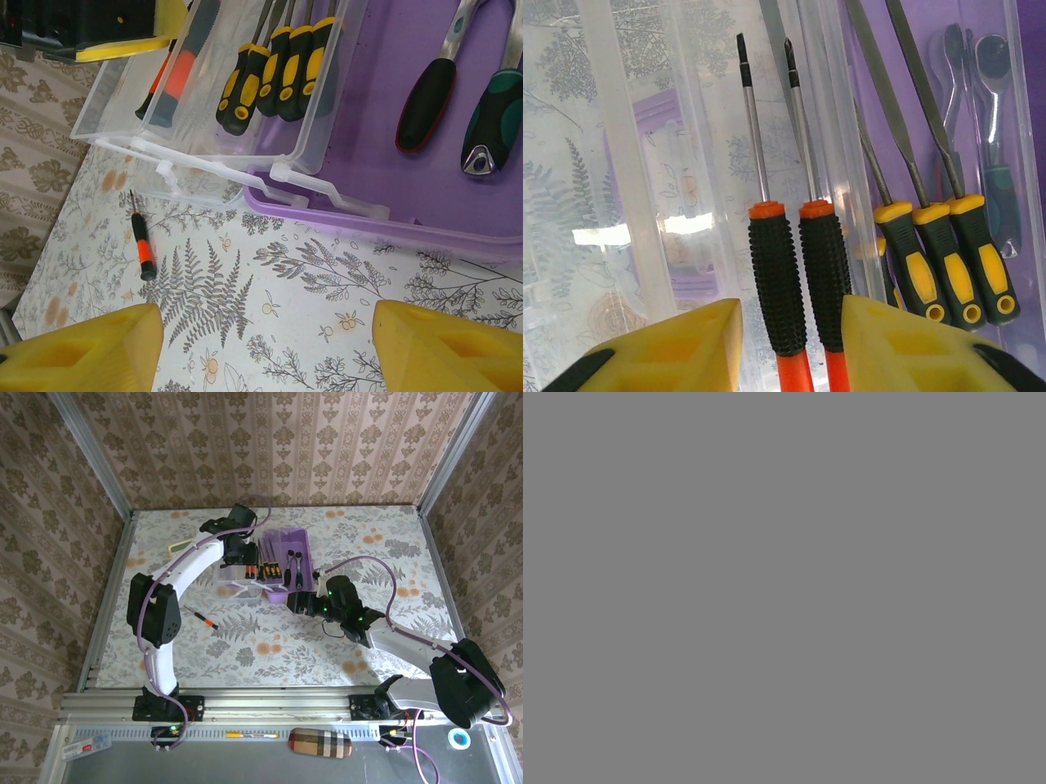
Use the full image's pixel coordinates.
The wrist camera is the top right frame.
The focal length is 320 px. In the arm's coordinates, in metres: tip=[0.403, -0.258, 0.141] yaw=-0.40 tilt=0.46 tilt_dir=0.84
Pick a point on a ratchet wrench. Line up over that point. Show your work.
Ratchet wrench: at (993, 122)
Spot straight below the gripper: (793, 313)
Error right in the image ≈ 0.158 m
Error up in the image ≈ 0.080 m
Image right, in the arm's axes = (cos(yaw), sin(yaw)) = (cos(-0.40), sin(-0.40)) = (0.921, -0.389)
Image up, in the arm's axes = (-sin(yaw), cos(yaw)) = (0.389, 0.921)
Move = error right × image right + error up × image up = 0.158 × (0.921, -0.389) + 0.080 × (0.389, 0.921) = (0.177, 0.012) m
Target = tip + move = (0.403, -0.258) + (0.177, 0.012) = (0.580, -0.246) m
Distance to move = √(0.177² + 0.012²) = 0.177 m
Lined up to begin with (within 0.02 m)? 0.177 ≥ 0.02, so no
